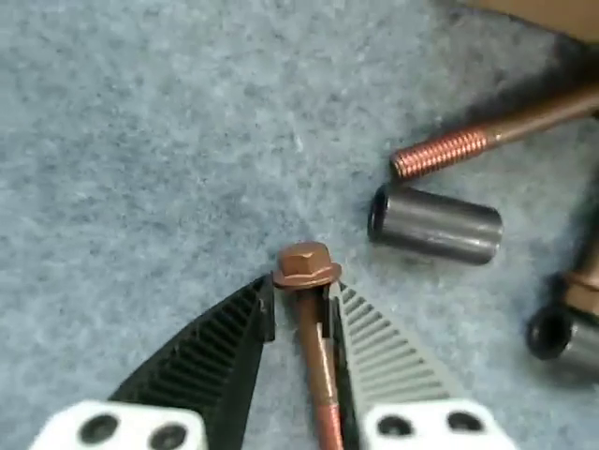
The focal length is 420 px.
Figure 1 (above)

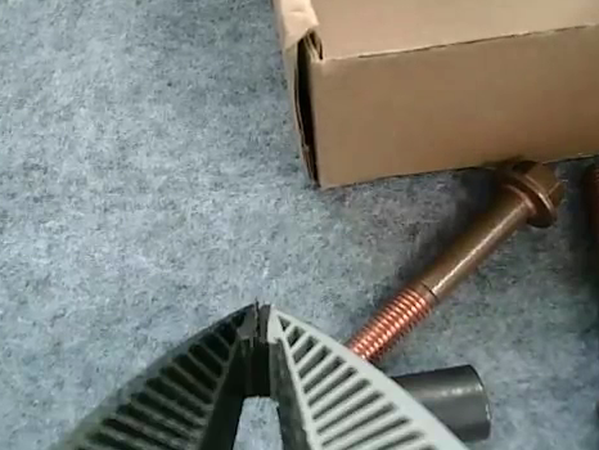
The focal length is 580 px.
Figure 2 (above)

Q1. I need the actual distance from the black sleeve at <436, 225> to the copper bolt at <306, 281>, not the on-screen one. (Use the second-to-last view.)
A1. Looks like 3.8 cm.

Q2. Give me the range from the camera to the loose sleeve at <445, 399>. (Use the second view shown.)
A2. Somewhere near 13.0 cm.

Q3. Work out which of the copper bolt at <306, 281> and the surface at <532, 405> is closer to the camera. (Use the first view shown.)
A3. Pretty sure it's the copper bolt at <306, 281>.

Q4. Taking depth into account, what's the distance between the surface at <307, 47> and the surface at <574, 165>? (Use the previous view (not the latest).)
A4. Looks like 8.7 cm.

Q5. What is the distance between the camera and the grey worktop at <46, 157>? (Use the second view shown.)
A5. Roughly 17.6 cm.

